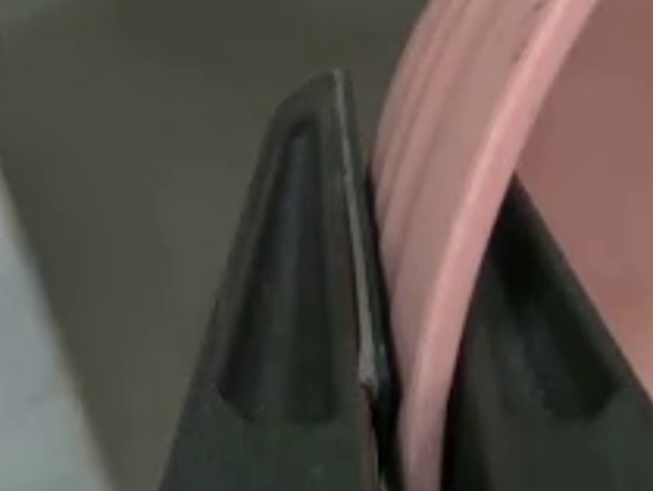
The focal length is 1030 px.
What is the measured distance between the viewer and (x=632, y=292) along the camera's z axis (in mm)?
161

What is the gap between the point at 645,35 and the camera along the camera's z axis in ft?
0.48

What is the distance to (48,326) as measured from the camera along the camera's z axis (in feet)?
0.57

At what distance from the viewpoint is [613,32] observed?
5.59 inches

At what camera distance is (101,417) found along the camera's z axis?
193 millimetres

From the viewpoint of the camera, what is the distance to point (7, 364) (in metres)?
0.17
